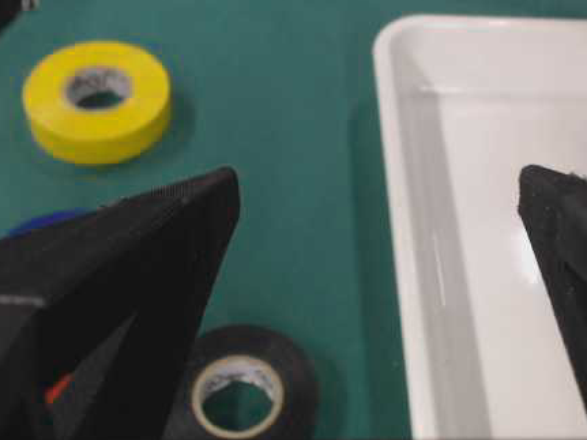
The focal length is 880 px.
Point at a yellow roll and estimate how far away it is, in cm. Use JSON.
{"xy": [97, 97], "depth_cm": 47.6}
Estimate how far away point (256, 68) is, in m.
0.51
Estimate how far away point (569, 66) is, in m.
0.51
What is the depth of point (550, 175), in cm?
14.3
